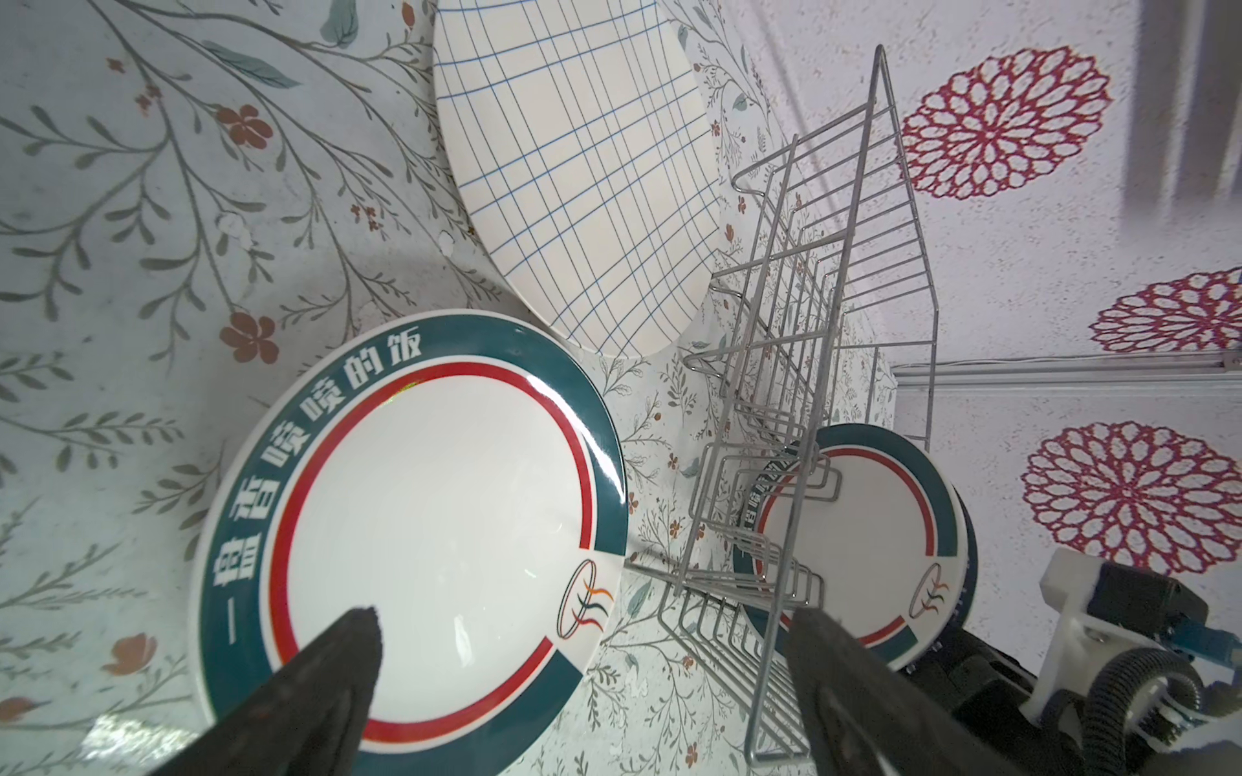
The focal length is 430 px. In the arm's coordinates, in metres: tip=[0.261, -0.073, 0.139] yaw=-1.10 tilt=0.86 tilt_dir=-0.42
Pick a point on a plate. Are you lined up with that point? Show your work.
Plate: pixel (424, 483)
Going straight down, the gripper lands at: (386, 522)
Gap right in the image ≈ 0.017 m
Gap up in the image ≈ 0.014 m
Image right, in the arm's axes = (cos(yaw), sin(yaw)) = (cos(-1.10), sin(-1.10)) = (0.454, -0.891)
Image up, in the arm's axes = (-sin(yaw), cos(yaw)) = (0.891, 0.454)
Move = gap right × image right + gap up × image up = 0.017 × (0.454, -0.891) + 0.014 × (0.891, 0.454) = (0.020, -0.009) m
Target = tip + move = (0.261, -0.073) + (0.020, -0.009) = (0.281, -0.082) m
Distance to move = √(0.020² + (-0.009)²) = 0.022 m
Lined up (within 0.02 m)? 0.022 ≥ 0.02, so no
